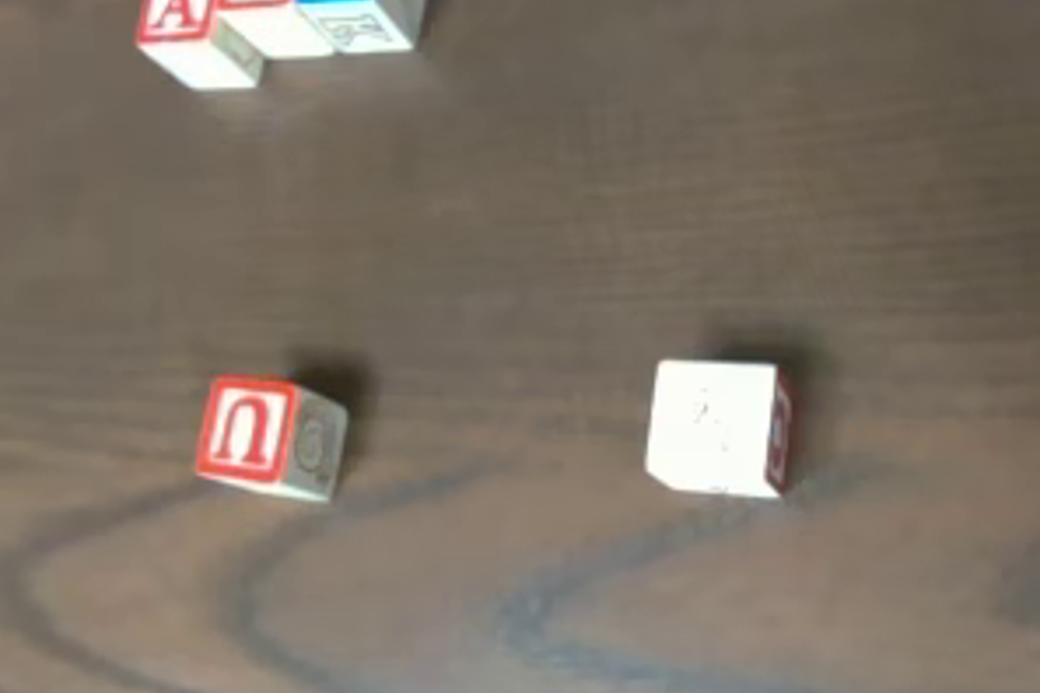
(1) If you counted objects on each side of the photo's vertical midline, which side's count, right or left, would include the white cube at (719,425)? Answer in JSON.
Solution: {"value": "right"}
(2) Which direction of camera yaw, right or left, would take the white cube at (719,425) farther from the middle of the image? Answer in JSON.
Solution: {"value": "left"}
